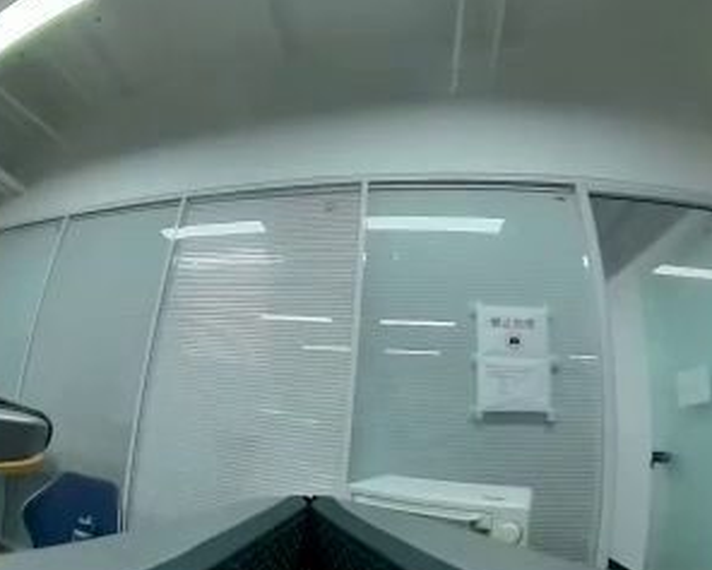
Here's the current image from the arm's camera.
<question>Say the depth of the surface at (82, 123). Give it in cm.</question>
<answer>256 centimetres</answer>
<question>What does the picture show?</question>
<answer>An indoor office-like space with a glass partition backed by blinds, a paper notice on the glass, a white appliance with a round knob below it, and a blue chair at the left.</answer>
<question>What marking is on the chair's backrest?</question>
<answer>A small white design</answer>
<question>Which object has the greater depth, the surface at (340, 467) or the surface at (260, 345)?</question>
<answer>the surface at (260, 345)</answer>
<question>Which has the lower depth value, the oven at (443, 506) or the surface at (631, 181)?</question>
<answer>the oven at (443, 506)</answer>
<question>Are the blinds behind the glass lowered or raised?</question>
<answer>Lowered</answer>
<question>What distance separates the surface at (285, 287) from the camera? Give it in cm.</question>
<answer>171 centimetres</answer>
